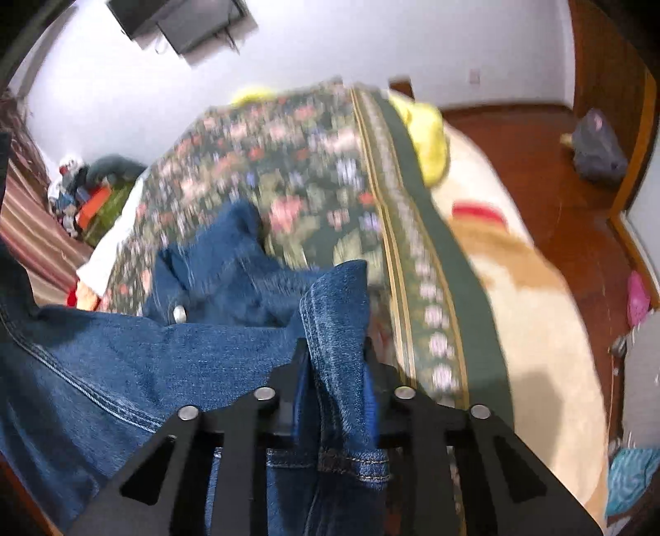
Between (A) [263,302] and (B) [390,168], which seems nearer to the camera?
(A) [263,302]

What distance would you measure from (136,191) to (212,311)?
78.8 centimetres

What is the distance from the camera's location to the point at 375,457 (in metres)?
0.081

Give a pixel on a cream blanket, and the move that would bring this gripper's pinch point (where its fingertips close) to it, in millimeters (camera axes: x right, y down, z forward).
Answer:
[528, 313], offset (138, -11, 10)

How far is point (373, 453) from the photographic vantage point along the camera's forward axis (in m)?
0.082

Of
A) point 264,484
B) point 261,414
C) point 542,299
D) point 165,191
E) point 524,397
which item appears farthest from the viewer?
point 165,191

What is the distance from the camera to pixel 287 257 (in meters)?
0.225

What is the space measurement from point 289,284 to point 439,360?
0.399ft

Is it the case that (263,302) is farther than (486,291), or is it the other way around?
(263,302)

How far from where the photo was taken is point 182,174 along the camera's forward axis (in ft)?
1.737

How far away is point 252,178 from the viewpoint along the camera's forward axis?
0.299 m

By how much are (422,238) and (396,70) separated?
1.394m

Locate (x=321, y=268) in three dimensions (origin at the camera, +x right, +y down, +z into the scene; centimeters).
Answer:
(-0.9, -0.8, 19.8)

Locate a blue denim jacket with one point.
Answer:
(124,363)

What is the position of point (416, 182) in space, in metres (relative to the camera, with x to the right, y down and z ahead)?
(0.095, -0.109, 0.264)

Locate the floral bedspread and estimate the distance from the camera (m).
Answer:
[297, 165], 0.297 m

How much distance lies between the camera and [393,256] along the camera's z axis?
7.00 inches

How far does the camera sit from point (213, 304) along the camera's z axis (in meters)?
0.224

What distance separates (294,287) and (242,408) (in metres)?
0.127

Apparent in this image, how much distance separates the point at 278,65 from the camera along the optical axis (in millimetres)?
949
